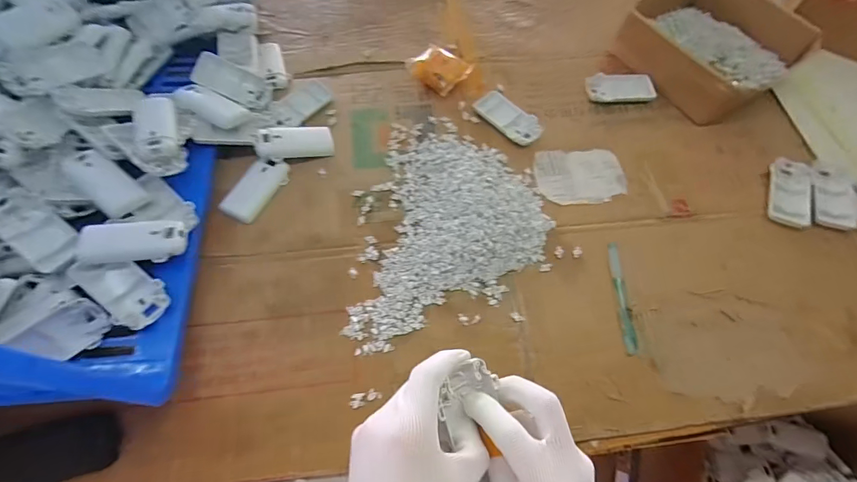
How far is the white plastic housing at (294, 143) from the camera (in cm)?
54.0
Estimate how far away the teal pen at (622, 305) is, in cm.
46.9
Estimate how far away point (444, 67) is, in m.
0.584
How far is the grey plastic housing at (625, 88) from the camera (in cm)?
60.6
